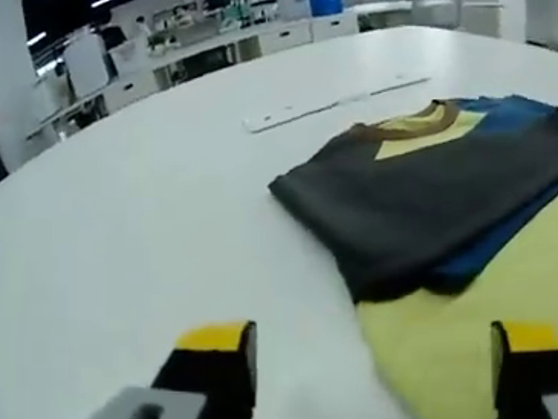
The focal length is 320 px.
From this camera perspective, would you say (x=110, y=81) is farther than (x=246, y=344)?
Yes

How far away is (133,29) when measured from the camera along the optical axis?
201.19 inches

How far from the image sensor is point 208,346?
0.097 metres

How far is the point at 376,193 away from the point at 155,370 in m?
0.202

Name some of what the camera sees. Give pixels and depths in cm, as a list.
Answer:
- white round table (97,243): 30.7 cm
- thin white strip (334,103): 43.9 cm
- folded garment (441,190): 22.2 cm

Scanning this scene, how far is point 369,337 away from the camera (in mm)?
154

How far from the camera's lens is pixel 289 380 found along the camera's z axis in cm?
14.9

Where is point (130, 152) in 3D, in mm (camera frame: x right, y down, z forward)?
(-263, -92, 515)

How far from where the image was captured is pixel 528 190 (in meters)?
0.191

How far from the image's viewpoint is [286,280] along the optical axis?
204 millimetres

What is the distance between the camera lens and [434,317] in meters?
0.149

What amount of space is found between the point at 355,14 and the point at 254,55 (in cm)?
86.2

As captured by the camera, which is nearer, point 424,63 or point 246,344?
point 246,344

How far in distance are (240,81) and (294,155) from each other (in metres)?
0.450

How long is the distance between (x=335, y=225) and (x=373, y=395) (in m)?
0.116

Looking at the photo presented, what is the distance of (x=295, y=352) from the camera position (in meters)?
0.161

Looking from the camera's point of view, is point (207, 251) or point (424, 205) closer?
point (424, 205)

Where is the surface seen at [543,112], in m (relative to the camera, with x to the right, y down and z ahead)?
(0.304, -0.116, 0.274)
